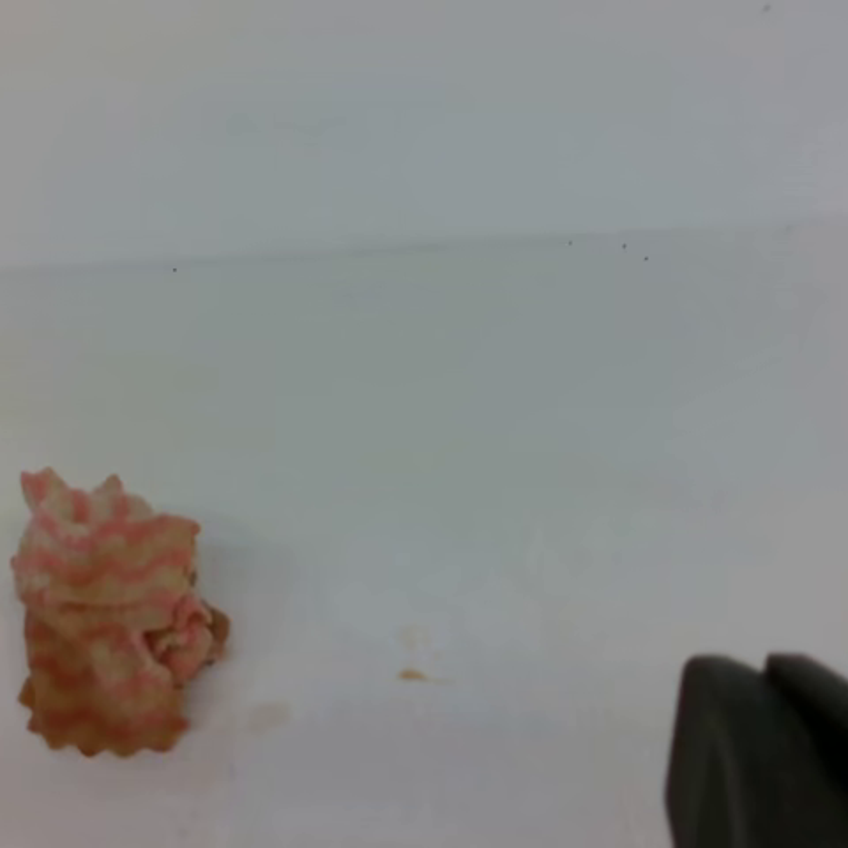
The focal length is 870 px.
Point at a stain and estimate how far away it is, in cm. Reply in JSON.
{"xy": [267, 716], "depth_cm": 27.7}
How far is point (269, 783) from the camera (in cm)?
25.8
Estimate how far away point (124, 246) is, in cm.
49.6
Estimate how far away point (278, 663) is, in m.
0.293
